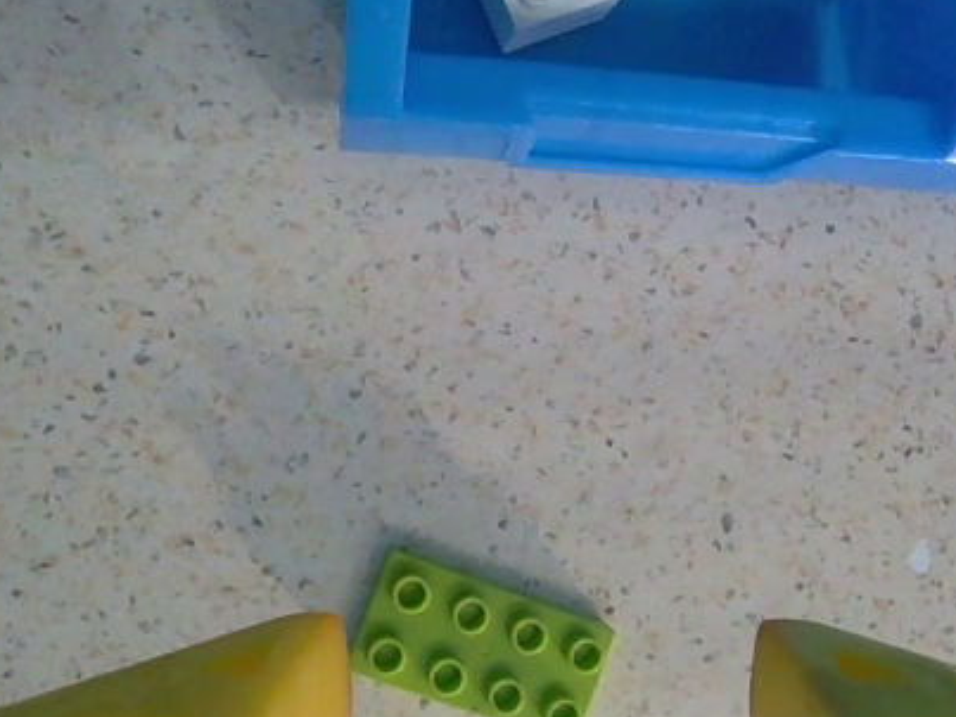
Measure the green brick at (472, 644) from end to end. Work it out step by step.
True span: about 6.2 cm
Edge pixels: (368, 607), (594, 688)
Span in the image = sqrt((594 - 368)^2 + (688 - 607)^2) = 240 px
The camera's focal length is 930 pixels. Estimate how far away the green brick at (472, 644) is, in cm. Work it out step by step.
Distance from the camera = focal length * true span / span in the image = 930 * 6.2 / 240 = 24.0 cm
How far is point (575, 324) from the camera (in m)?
0.26
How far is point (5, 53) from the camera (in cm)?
22.7
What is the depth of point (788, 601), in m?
0.26
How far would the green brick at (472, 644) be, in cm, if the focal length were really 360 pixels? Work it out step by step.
Distance from the camera = focal length * true span / span in the image = 360 * 6.2 / 240 = 9.3 cm
